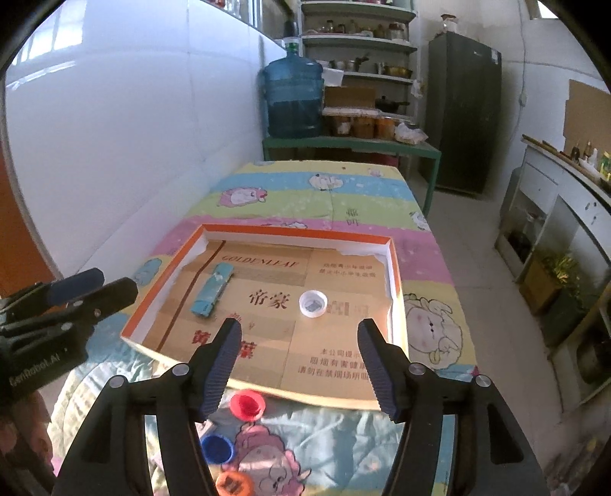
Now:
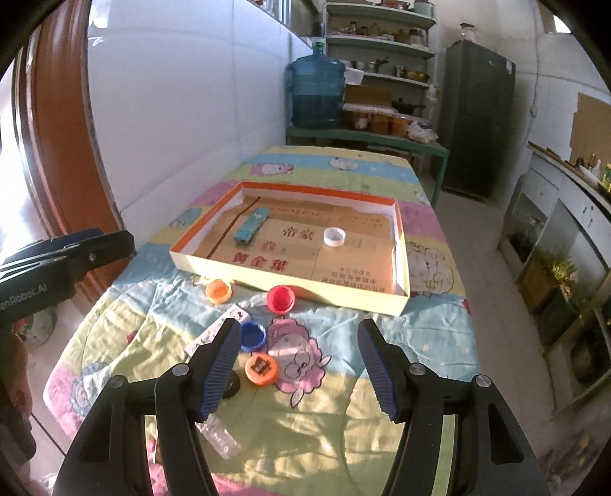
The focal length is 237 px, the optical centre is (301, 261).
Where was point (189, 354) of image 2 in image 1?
[158, 463]
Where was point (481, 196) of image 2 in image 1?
[474, 192]
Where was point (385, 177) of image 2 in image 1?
[374, 195]
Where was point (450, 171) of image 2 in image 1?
[439, 168]
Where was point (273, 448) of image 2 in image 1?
out of view
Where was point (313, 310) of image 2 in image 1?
[288, 415]
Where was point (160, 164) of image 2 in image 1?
[106, 214]
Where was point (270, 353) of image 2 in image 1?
[241, 466]
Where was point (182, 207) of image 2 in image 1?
[141, 257]
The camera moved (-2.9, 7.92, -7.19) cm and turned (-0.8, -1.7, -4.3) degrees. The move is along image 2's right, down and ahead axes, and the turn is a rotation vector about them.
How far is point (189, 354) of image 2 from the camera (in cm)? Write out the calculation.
Same point in image 1: (158, 463)
Lens distortion: too large to triangulate
Depth ≈ 19.7 cm
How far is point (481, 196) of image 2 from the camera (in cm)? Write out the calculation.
Same point in image 1: (474, 192)
Lens distortion: too large to triangulate
Depth ≈ 170.7 cm
